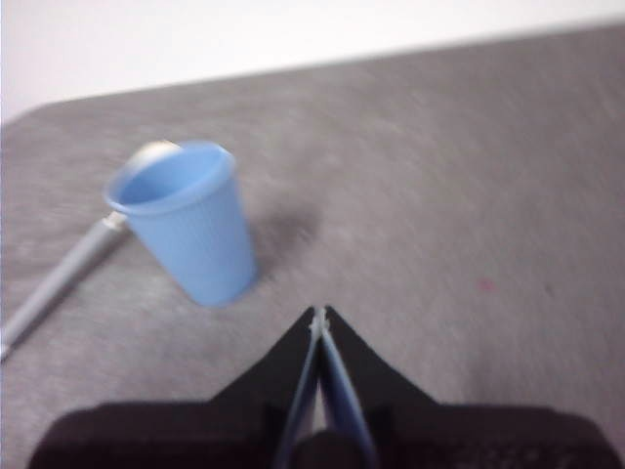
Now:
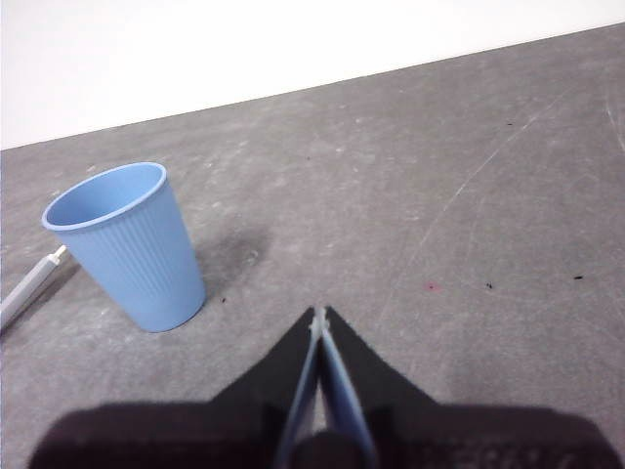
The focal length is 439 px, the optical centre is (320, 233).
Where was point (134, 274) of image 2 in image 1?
[192, 251]
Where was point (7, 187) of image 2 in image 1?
[67, 144]
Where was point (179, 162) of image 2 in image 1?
[232, 129]
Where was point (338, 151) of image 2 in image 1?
[396, 131]
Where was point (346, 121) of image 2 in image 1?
[403, 97]
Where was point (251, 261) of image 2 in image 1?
[301, 242]
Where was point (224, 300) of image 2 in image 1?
[273, 279]
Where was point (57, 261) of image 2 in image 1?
[114, 227]
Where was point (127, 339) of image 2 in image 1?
[180, 310]
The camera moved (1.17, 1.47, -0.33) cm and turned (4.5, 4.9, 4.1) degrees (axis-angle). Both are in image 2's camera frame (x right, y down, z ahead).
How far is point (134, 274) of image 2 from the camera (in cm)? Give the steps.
In image 1: (192, 251)
Lens distortion: small
Corrected for the turn = (192, 251) rotated by (-4.5, -4.9, -4.1) degrees = (152, 298)
Disparity in y = 298 - 274 = 24 px
Pixels from centre = 298 - 233 = 65 px
Depth = (focal length · move down - pixels from centre · move ahead) / disparity = (439 · 1.47 - 65 · (-0.33)) / 24 = (645.33 - (-21.45)) / 24 = 666.78 / 24 = 27.8 cm
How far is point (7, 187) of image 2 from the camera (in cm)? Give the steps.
In image 1: (67, 144)
Lens distortion: small
Corrected for the turn = (67, 144) rotated by (-4.5, -4.9, -4.1) degrees = (13, 196)
Disparity in y = 196 - 187 = 9 px, too small to triangulate
Depth ≈ 69.5 cm
